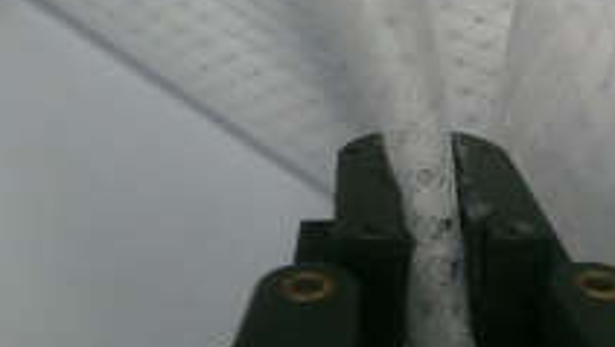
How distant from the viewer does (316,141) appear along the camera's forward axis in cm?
15.1

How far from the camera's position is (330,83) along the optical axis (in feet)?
0.518

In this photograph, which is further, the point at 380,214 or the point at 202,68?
the point at 202,68

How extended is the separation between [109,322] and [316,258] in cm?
8.0

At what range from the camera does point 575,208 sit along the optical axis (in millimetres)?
122

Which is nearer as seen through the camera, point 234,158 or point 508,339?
point 508,339

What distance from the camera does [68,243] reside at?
0.521 feet

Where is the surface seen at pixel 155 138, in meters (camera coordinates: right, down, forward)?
(-0.037, -0.009, 0.165)

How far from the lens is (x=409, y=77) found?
117 mm

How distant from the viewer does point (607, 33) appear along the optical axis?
0.140 m

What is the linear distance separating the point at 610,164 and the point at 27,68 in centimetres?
15.3

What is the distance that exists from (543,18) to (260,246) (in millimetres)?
86

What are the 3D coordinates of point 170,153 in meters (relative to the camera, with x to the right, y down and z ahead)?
(-0.033, -0.005, 0.163)

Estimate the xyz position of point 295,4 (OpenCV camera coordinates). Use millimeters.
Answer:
(-3, -45, 171)

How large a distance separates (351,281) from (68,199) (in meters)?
0.112

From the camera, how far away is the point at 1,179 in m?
0.171

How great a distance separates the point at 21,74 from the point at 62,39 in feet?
0.047

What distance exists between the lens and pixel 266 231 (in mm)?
149

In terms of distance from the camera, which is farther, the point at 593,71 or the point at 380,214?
the point at 593,71

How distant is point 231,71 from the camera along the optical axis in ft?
0.542
